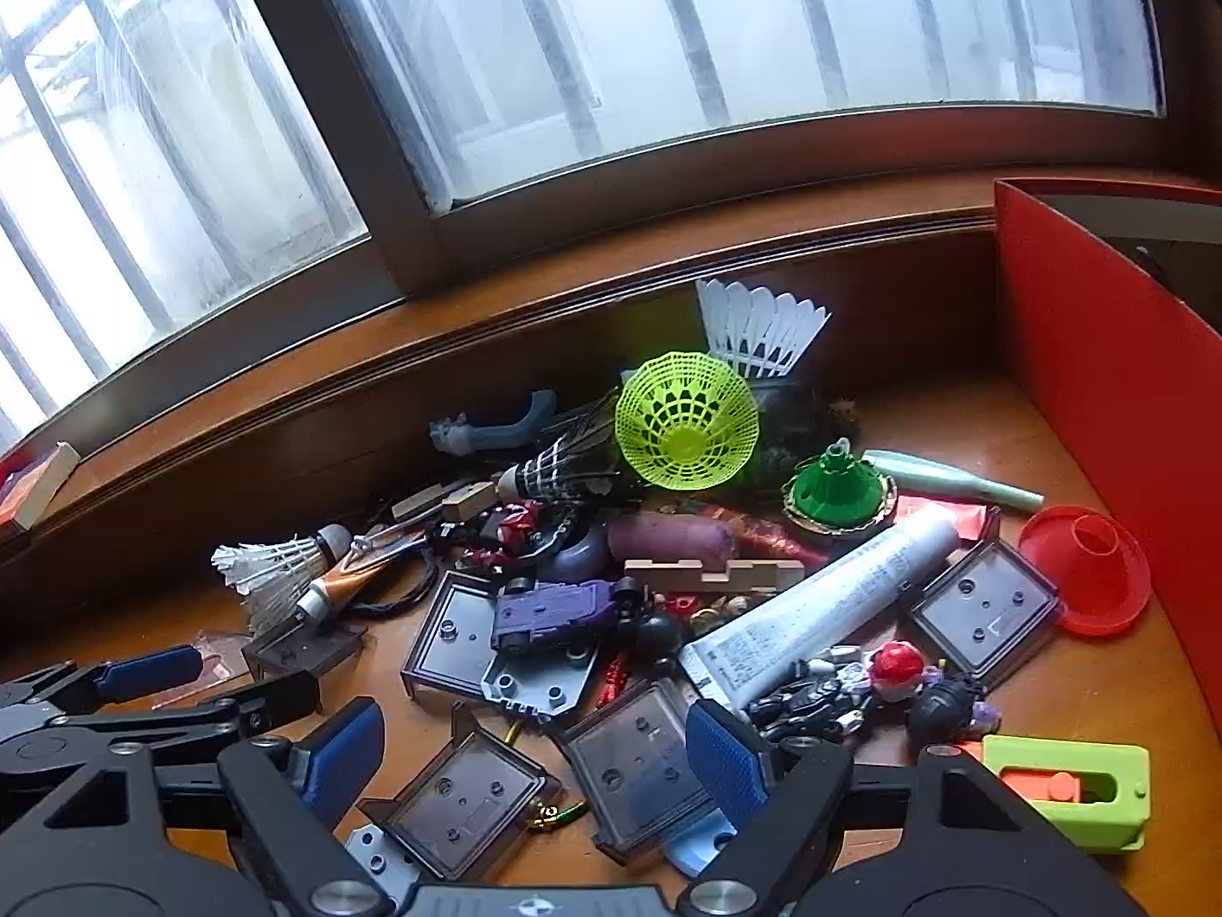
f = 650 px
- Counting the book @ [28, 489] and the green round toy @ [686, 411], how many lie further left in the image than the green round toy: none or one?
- One.
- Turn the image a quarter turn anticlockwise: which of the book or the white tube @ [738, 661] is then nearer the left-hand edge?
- The book.
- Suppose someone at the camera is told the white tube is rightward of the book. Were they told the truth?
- Yes.
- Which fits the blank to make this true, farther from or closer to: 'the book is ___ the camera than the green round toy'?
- Farther from.
